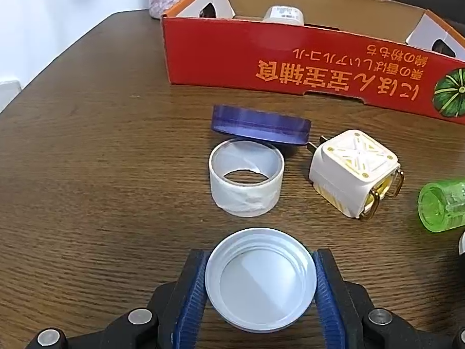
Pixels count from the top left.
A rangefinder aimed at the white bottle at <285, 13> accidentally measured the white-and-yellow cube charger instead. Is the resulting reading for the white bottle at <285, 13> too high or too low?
Too low.
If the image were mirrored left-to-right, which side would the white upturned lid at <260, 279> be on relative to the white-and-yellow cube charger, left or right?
Right.
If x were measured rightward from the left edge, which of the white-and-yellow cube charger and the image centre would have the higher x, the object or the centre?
The object.
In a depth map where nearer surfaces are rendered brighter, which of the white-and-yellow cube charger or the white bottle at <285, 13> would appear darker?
The white bottle.
